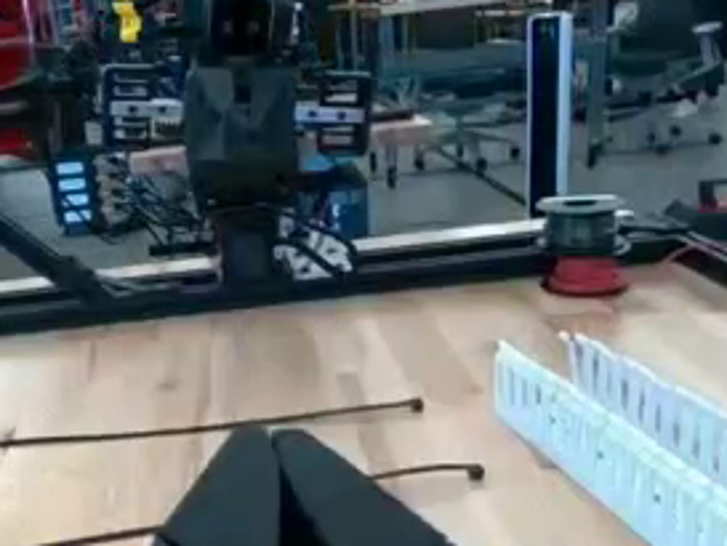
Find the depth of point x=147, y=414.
54.9 centimetres
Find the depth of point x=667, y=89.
469.1 centimetres
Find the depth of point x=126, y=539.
41.0 centimetres
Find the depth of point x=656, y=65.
465.3 centimetres
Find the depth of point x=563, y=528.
41.1 centimetres
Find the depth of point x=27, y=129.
222.2 centimetres
